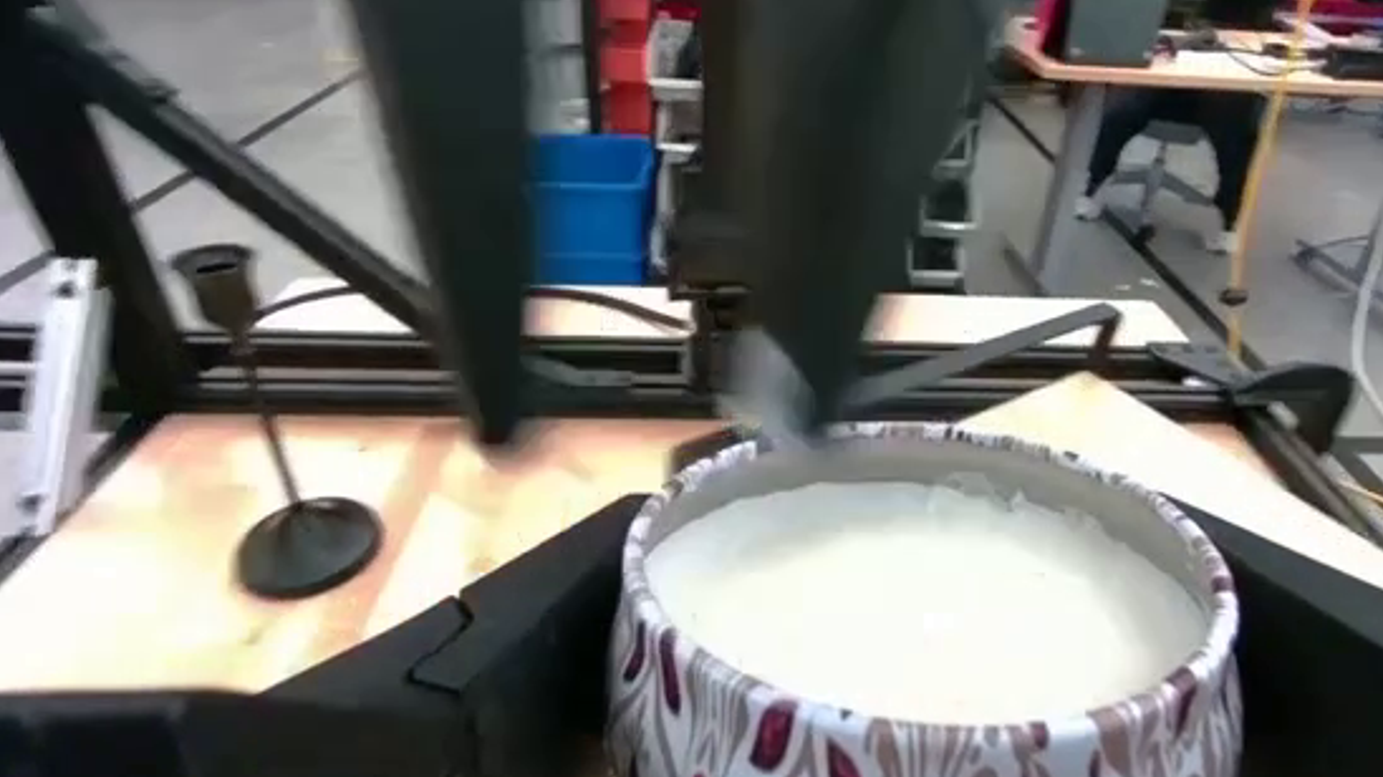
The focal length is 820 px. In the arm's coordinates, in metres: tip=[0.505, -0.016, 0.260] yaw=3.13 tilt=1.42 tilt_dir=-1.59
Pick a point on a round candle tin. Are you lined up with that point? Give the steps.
Round candle tin: pixel (924, 609)
Where the gripper would land if lowered vertically: (885, 526)
Error right in the image ≈ 0.001 m
Error up in the image ≈ -0.023 m
Image right, in the arm's axes = (cos(yaw), sin(yaw)) = (cos(3.13), sin(3.13)) = (-1.000, 0.012)
Image up, in the arm's axes = (-sin(yaw), cos(yaw)) = (-0.012, -1.000)
Move = error right · image right + error up · image up = 0.001 · (-1.000, 0.012) + (-0.023) · (-0.012, -1.000) = (-0.001, 0.023) m
Goal = tip + move = (0.505, -0.016) + (-0.001, 0.023) = (0.504, 0.007) m
Length of the move = √((-0.001)² + 0.023²) = 0.023 m
Lined up (within 0.02 m)? 0.023 ≥ 0.02, so no
